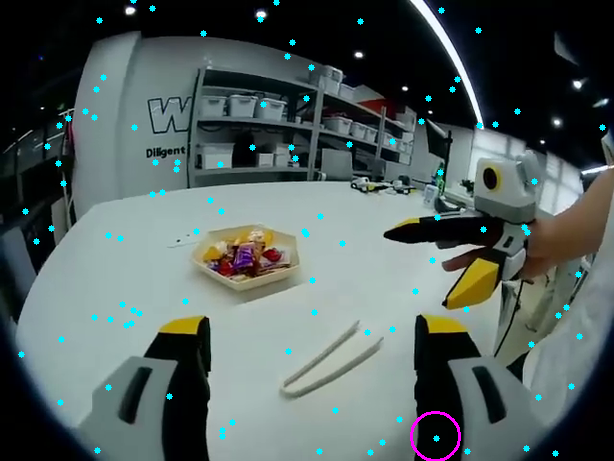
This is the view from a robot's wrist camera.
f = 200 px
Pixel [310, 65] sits 247 cm from the camera.
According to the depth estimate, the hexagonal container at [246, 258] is 33 cm from the camera.
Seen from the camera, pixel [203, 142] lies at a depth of 212 cm.
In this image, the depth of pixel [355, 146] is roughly 344 cm.
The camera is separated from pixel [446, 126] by 419 cm.
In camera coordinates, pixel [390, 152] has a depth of 393 cm.
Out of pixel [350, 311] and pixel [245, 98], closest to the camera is pixel [350, 311].
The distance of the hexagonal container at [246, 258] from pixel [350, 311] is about 19 cm.
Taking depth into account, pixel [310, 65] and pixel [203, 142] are 207 cm apart.
